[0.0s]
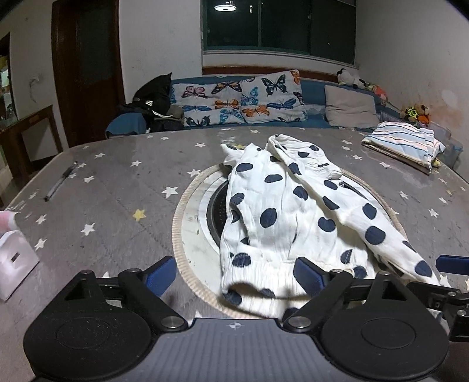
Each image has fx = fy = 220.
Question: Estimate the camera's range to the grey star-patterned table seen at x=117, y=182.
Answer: approximately 33.5 cm

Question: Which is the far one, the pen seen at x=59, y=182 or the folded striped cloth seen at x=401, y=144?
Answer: the folded striped cloth

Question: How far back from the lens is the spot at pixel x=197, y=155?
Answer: approximately 40.5 cm

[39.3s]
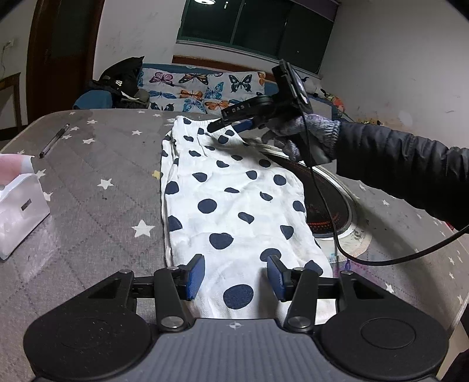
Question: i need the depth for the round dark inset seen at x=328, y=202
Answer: approximately 34.8 cm

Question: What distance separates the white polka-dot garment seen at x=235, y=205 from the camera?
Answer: approximately 25.2 cm

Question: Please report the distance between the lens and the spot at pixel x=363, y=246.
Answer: approximately 27.3 cm

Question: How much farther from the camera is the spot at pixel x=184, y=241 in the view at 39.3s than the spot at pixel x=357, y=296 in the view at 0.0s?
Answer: 10.2 cm

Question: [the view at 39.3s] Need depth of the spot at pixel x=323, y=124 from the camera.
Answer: approximately 30.2 cm

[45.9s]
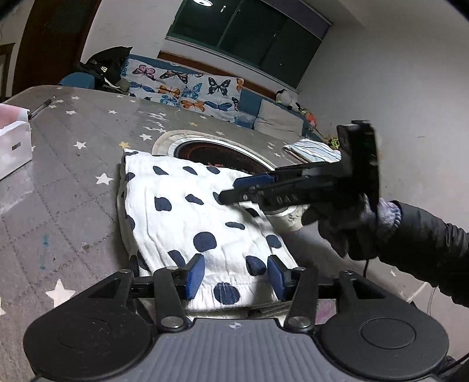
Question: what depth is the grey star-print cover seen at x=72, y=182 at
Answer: approximately 20.7 cm

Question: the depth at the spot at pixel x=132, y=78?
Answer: approximately 147.0 cm

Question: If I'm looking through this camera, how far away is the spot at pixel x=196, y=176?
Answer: approximately 26.9 cm

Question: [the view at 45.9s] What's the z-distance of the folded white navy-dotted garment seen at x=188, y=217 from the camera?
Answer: approximately 19.3 cm

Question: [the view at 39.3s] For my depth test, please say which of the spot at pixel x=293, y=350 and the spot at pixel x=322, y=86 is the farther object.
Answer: the spot at pixel x=322, y=86

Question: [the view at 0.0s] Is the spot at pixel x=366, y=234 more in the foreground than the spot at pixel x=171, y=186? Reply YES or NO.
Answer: YES

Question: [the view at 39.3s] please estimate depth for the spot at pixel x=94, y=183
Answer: approximately 24.4 cm

